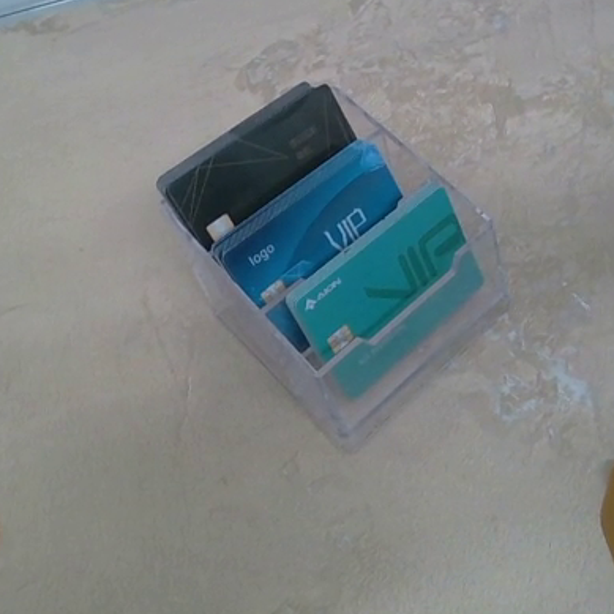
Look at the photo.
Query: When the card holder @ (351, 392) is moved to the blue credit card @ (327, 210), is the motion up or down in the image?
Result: Up
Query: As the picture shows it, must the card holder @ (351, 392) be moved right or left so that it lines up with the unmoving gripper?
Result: Left
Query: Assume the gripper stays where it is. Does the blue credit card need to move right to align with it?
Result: No
